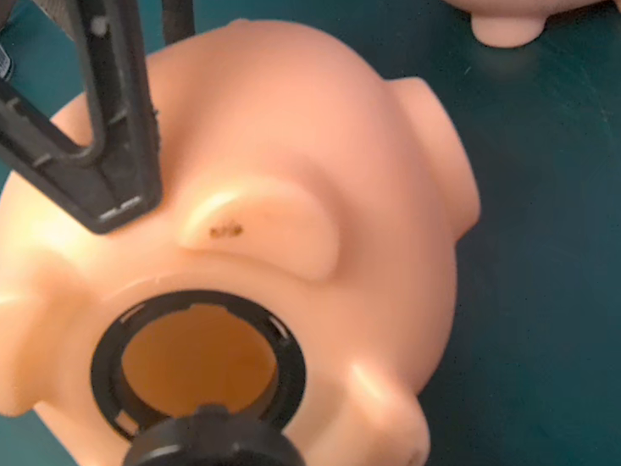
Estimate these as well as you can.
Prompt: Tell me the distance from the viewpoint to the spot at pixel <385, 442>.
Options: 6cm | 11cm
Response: 11cm

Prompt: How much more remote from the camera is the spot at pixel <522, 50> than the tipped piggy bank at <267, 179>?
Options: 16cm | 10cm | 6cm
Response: 16cm

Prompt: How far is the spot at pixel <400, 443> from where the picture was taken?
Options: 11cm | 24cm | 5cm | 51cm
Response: 11cm

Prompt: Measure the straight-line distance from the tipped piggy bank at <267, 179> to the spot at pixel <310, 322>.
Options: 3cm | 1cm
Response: 3cm

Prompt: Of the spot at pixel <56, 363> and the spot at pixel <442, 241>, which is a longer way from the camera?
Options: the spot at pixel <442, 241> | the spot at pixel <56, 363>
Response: the spot at pixel <442, 241>

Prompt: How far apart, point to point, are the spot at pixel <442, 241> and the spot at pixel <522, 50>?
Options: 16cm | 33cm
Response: 16cm

